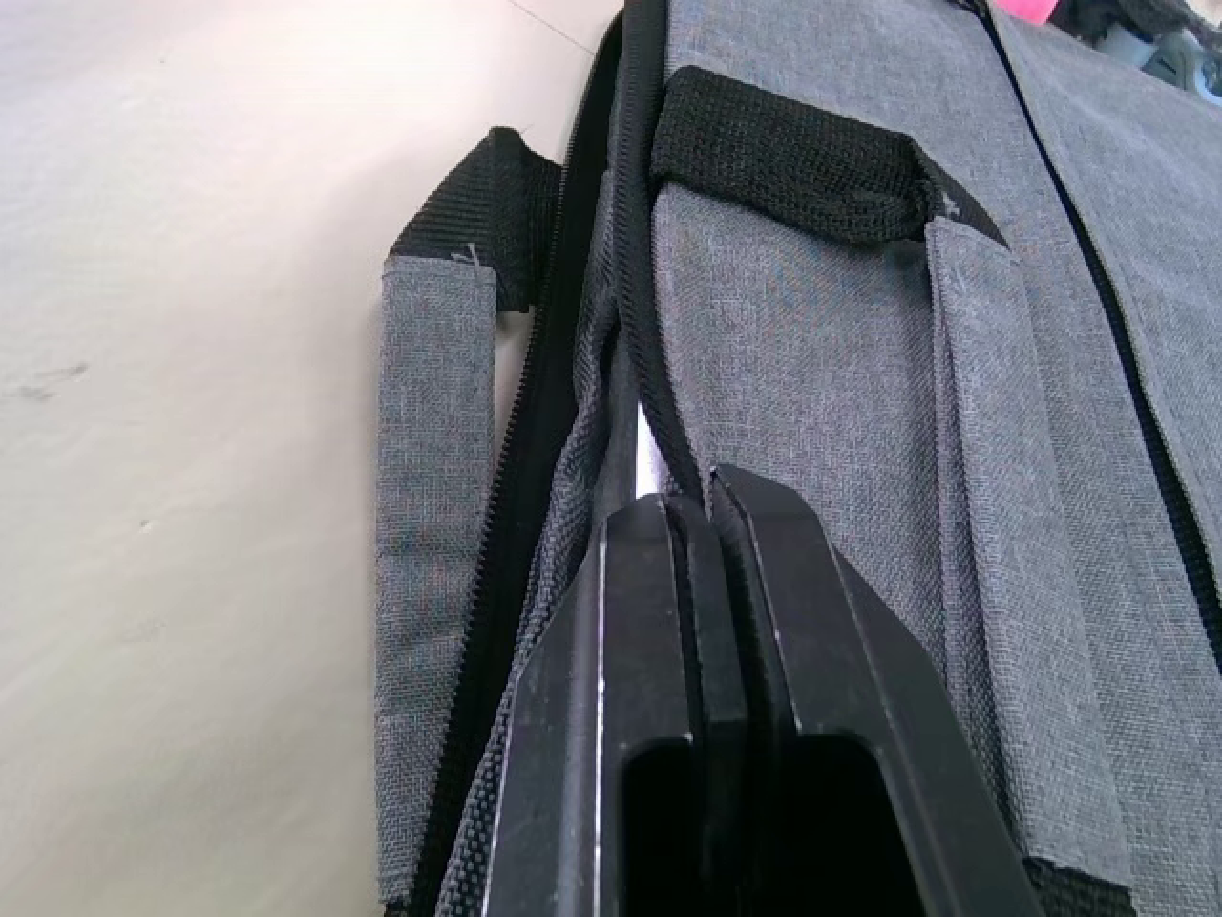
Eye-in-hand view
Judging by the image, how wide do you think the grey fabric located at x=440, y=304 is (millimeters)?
12 millimeters
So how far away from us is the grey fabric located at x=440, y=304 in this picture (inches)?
4.5 inches
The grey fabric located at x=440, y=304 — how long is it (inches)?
3.1 inches
